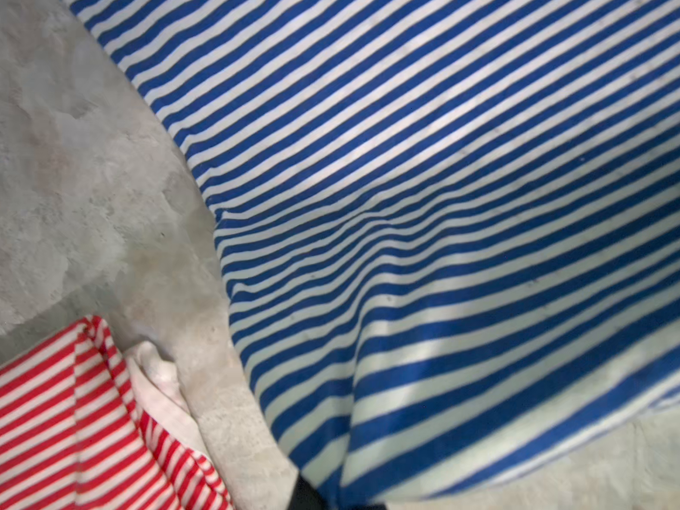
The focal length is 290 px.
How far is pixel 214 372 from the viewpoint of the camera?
173 millimetres

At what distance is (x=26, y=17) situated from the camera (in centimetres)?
14.9

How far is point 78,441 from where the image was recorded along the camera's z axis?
140 millimetres

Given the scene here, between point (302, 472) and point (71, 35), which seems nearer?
point (302, 472)

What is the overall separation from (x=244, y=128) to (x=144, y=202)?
70 millimetres

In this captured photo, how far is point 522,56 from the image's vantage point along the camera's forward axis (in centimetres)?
14.5

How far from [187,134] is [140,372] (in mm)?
127

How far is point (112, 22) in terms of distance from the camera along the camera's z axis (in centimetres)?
14.8

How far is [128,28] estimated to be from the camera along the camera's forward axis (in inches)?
5.84

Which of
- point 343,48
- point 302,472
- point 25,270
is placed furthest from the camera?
point 25,270

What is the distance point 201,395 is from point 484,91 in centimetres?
22.4

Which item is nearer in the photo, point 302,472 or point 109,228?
point 302,472

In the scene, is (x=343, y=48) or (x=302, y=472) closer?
(x=302, y=472)

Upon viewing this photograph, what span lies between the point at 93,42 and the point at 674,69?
0.291 m

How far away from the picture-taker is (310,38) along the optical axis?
146mm

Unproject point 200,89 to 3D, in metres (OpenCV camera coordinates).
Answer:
(-0.073, -0.081, 0.150)

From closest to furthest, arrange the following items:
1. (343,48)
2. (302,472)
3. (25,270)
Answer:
(302,472)
(343,48)
(25,270)

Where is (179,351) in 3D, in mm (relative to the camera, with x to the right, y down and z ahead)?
(-97, 55, 172)

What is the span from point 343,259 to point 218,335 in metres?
0.092

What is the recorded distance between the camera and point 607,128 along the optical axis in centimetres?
14.8

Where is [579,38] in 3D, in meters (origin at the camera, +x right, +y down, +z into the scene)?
(0.114, -0.097, 0.144)

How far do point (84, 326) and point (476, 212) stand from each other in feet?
0.670

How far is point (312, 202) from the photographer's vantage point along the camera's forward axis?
0.155 meters
